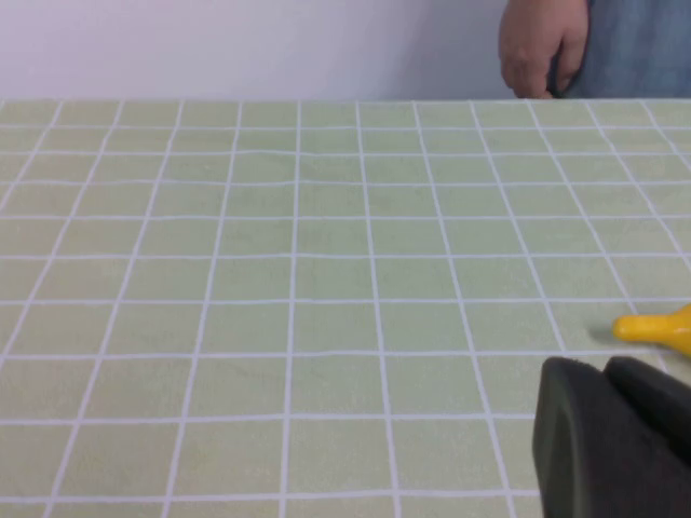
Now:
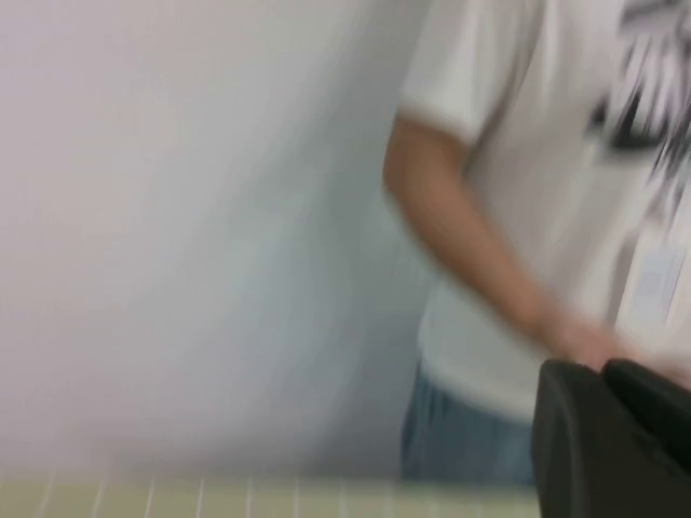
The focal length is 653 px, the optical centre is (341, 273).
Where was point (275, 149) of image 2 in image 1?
out of view
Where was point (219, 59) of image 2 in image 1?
out of view
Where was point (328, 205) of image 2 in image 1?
out of view
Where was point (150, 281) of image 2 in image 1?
out of view
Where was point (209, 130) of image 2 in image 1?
out of view
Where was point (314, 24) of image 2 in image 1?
out of view
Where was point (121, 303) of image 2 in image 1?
out of view
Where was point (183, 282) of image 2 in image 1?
out of view
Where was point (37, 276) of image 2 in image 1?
out of view
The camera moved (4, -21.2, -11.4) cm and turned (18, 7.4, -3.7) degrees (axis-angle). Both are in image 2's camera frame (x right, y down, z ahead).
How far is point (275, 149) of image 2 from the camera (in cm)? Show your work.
Match in image 1: out of view, so can't triangulate
Depth by eye: about 77.5 cm
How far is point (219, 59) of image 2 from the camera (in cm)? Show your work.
Match in image 1: out of view, so can't triangulate
Depth by eye: about 72.3 cm
